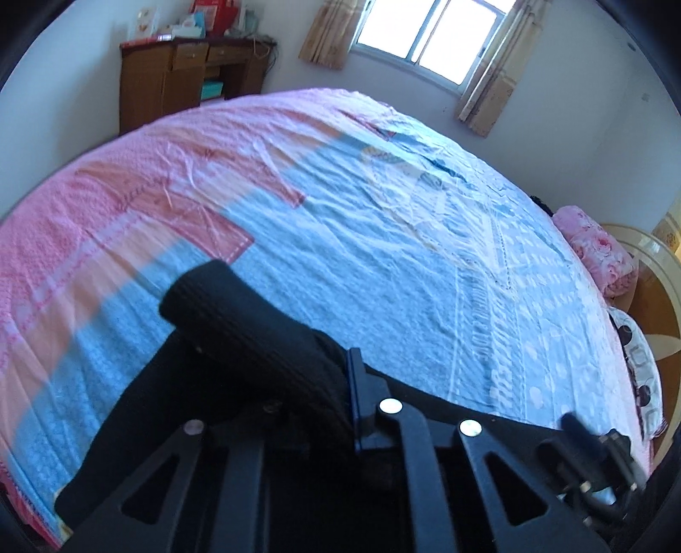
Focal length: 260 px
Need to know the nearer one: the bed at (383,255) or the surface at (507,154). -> Of the bed at (383,255) and the surface at (507,154), the lower depth value goes to the bed at (383,255).
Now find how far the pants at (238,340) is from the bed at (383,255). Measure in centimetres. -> In the real scene, the bed at (383,255) and the pants at (238,340) are separated by 21.7cm, point to point.
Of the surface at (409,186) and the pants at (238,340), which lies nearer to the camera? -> Between the surface at (409,186) and the pants at (238,340), the one that comes first in depth is the pants at (238,340).
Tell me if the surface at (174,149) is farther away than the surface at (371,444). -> Yep.
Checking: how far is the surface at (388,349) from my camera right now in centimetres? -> Relative to the camera, the surface at (388,349) sits at a depth of 20.1cm.
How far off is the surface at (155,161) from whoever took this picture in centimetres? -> The distance from the camera to the surface at (155,161) comes out to 22.0cm.
